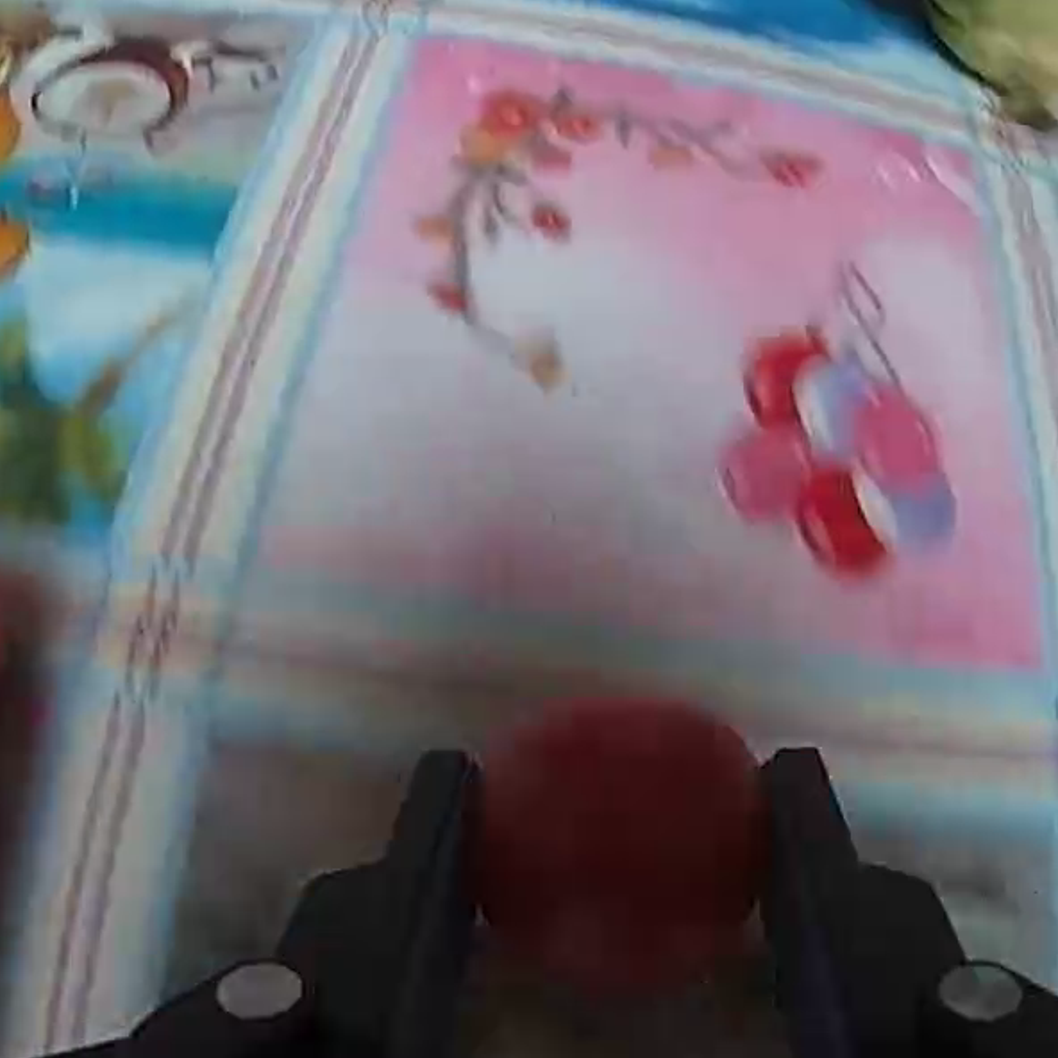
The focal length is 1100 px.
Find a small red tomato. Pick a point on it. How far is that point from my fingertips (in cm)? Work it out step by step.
Where the fingertips would meet: pixel (611, 784), depth ≈ 13.1 cm
Small red tomato: pixel (613, 860), depth ≈ 9.9 cm
Ahead = object depth - fingertip depth = 9.9 - 13.1 = -3.2 cm
Right of the fingertips ≈ 0.0 cm
Down from the fingertips ≈ -0.1 cm
Distance = sqrt(ahead^2 + right^2 + down^2) = sqrt((-3.2)^2 + 0.0^2 + (-0.1)^2) = 3.2 cm
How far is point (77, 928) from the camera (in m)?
0.118
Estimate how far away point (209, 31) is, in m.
0.201
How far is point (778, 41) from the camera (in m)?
0.230
